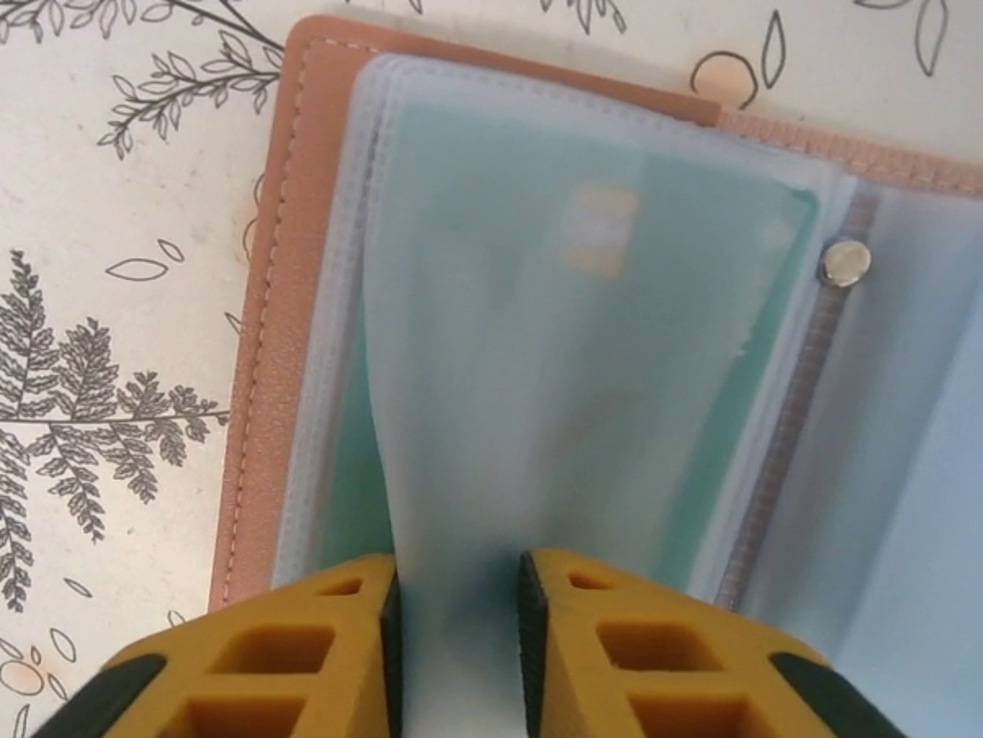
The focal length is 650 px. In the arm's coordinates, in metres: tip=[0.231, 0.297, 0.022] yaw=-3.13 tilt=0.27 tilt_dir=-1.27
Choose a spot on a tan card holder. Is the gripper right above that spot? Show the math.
Tan card holder: pixel (273, 285)
Going straight down, the gripper lands at: (465, 581)
Gap right in the picture ≈ -0.029 m
Gap up in the picture ≈ 0.042 m
Picture right, in the arm's axes = (cos(yaw), sin(yaw)) = (cos(-3.13), sin(-3.13)) = (-1.000, -0.012)
Picture up, in the arm's axes = (-sin(yaw), cos(yaw)) = (0.012, -1.000)
Move = gap right · picture right + gap up · picture up = -0.029 · (-1.000, -0.012) + 0.042 · (0.012, -1.000) = (0.030, -0.042) m
Target = tip + move = (0.231, 0.297) + (0.030, -0.042) = (0.261, 0.255) m
Length of the move = √(0.030² + (-0.042)²) = 0.052 m
Lined up (within 0.02 m)? 0.052 ≥ 0.02, so no
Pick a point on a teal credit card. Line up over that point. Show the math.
Teal credit card: pixel (705, 369)
Going straight down, the gripper lands at: (465, 581)
Gap right in the picture ≈ 0.034 m
Gap up in the picture ≈ 0.031 m
Picture right, in the arm's axes = (cos(yaw), sin(yaw)) = (cos(-3.13), sin(-3.13)) = (-1.000, -0.012)
Picture up, in the arm's axes = (-sin(yaw), cos(yaw)) = (0.012, -1.000)
Move = gap right · picture right + gap up · picture up = 0.034 · (-1.000, -0.012) + 0.031 · (0.012, -1.000) = (-0.034, -0.031) m
Target = tip + move = (0.231, 0.297) + (-0.034, -0.031) = (0.197, 0.266) m
Length of the move = √((-0.034)² + (-0.031)²) = 0.046 m
Already lined up (within 0.02 m)? 0.046 ≥ 0.02, so no
